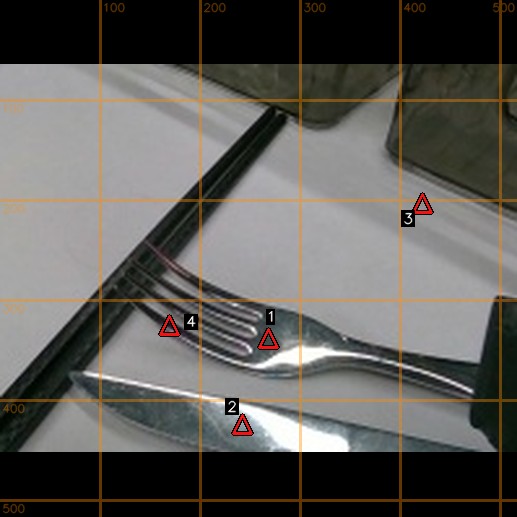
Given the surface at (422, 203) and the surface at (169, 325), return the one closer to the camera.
The surface at (169, 325).

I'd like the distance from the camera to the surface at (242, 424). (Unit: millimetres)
148 millimeters.

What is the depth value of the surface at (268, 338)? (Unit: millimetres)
168 millimeters.

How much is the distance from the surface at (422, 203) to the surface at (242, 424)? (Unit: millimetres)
107 millimeters.

